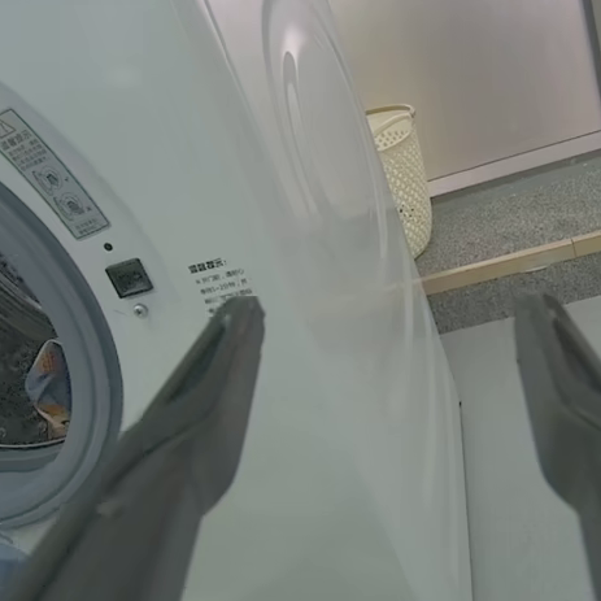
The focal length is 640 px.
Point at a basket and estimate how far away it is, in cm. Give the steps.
Position in the image: (388, 117)
Edge pixels: (388, 107), (427, 244)
Size in the image = sqrt((427 - 388)^2 + (244 - 107)^2) = 142 px
Actual size: about 24.8 cm
Distance = focal length * actual size / size in the image = 640 * 24.8 / 142 = 111.8 cm
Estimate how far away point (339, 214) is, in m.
0.517
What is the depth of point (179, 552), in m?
0.076
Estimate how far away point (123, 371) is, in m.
0.416
